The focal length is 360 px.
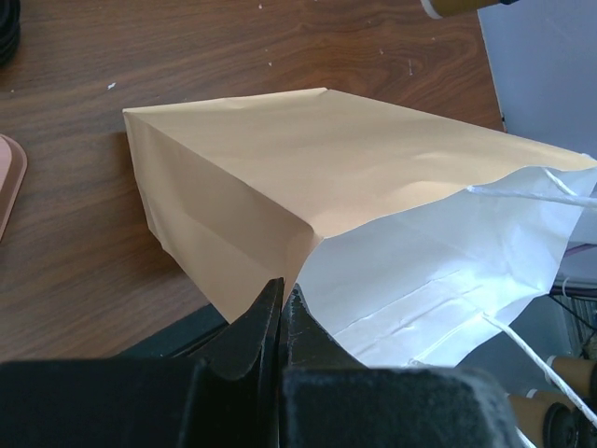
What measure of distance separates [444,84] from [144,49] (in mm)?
466

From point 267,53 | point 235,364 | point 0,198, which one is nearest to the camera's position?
point 235,364

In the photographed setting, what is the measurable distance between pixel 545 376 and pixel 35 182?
0.937m

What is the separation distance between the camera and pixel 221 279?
7.38 inches

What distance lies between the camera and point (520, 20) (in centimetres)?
66.4

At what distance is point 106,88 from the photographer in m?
0.327

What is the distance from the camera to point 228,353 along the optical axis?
0.078 m

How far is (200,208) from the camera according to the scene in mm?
193

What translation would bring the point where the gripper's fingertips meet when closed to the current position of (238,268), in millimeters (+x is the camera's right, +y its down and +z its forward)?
(-23, -5, 22)

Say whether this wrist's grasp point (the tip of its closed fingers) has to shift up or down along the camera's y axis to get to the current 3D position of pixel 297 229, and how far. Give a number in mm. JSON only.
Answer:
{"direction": "up", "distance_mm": 24}

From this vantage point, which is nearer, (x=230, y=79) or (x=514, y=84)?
(x=230, y=79)

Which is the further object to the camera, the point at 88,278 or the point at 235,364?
the point at 88,278

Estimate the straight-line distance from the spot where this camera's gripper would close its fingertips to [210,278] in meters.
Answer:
0.067

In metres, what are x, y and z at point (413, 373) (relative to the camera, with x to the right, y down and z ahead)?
(0.010, 0.013, 0.033)

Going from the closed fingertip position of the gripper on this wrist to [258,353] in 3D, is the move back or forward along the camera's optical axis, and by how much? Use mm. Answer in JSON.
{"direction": "back", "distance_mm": 70}

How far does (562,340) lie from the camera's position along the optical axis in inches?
31.91

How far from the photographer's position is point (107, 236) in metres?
0.327

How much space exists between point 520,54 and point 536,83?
63mm

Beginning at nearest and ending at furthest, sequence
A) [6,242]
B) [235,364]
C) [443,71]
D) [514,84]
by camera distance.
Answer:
[235,364] → [6,242] → [443,71] → [514,84]

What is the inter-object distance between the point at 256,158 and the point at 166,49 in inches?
9.98

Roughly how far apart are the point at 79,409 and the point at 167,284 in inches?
13.62

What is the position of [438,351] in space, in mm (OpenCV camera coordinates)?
(89, 83, 241)

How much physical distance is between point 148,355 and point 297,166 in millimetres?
274

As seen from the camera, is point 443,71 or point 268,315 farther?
point 443,71

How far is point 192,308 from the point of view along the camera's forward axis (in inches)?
14.49

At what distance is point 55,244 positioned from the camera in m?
0.305

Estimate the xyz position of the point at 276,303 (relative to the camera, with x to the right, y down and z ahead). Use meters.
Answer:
(-0.009, 0.024, 0.114)
